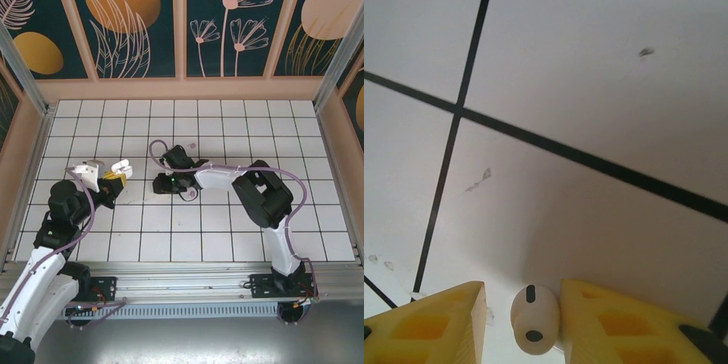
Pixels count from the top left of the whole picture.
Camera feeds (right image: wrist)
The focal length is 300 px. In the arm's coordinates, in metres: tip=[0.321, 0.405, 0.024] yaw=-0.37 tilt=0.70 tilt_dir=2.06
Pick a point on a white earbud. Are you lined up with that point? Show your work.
White earbud: at (535, 322)
Going straight down, the gripper lands at: (524, 294)
Offset right in the image ≈ 0.005 m
Offset up in the image ≈ -0.005 m
Image right, in the arm's axes = (cos(yaw), sin(yaw)) = (cos(-0.37), sin(-0.37)) = (0.932, -0.362)
Image up, in the arm's axes = (-sin(yaw), cos(yaw)) = (0.362, 0.932)
Move = offset right × image right + offset up × image up = 0.005 × (0.932, -0.362) + (-0.005) × (0.362, 0.932) = (0.003, -0.006) m
New position = tip + move = (0.321, 0.405) + (0.003, -0.006) = (0.324, 0.399) m
Length of the move = √(0.003² + (-0.006)²) = 0.007 m
Lined up (within 0.02 m)? 0.007 < 0.02, so yes
